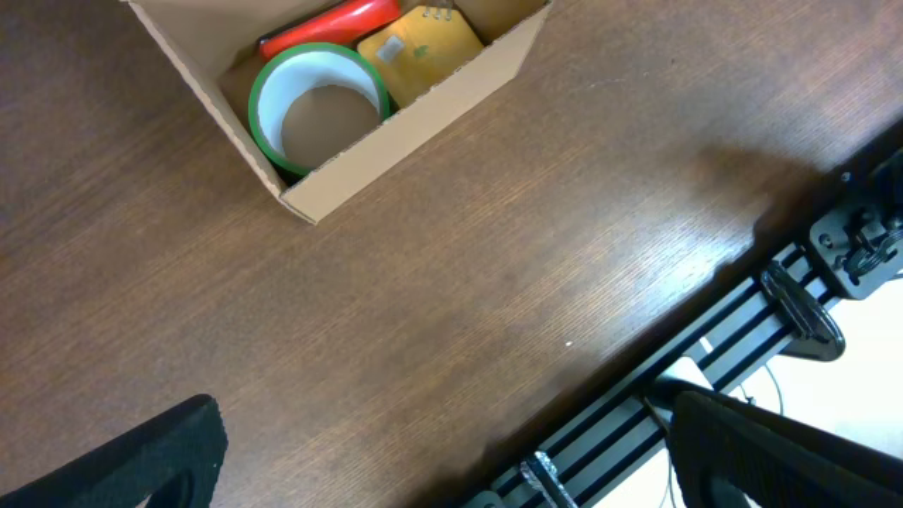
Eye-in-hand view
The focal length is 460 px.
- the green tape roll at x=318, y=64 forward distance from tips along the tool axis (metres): 0.266
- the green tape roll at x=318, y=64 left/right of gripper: left
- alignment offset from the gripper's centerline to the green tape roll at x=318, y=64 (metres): left by 0.092, up by 0.052
